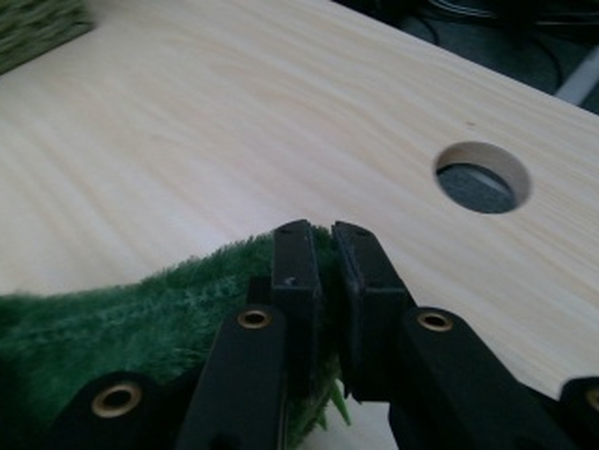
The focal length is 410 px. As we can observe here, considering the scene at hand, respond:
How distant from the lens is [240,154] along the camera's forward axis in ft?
0.758

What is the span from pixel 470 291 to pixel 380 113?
0.391 feet

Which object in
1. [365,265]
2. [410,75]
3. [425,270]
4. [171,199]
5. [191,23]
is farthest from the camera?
[191,23]

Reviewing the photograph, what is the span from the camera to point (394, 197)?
214 mm

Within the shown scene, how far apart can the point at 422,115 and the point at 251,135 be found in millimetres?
103

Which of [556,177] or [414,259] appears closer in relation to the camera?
[414,259]

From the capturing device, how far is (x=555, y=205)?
211 mm

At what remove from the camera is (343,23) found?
30.1cm

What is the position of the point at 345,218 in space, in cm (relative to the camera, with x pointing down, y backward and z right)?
(-0.3, -20.7, 2.3)

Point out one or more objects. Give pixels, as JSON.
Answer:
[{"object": "garment", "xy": [72, 329]}]

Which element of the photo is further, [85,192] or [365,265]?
[85,192]

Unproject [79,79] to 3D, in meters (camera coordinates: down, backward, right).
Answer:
(-0.099, -0.270, -0.151)

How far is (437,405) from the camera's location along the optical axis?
2.16 inches

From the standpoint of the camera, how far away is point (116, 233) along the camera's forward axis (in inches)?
7.97

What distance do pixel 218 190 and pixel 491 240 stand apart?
14.0 centimetres

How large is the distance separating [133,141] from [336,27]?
0.169 metres

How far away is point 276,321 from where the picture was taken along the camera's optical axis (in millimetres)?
68

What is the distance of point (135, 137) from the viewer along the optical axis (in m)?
0.239
